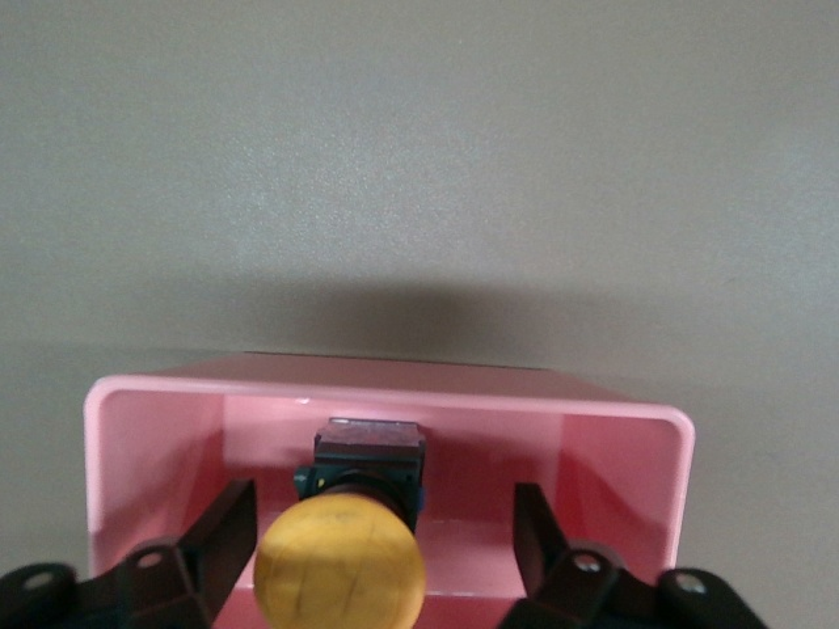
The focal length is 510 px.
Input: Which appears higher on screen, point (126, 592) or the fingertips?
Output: the fingertips
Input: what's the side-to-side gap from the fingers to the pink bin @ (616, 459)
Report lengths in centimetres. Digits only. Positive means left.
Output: -7.0
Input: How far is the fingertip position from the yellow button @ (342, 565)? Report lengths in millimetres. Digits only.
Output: 57
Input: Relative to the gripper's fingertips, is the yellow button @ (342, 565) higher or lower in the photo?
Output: lower
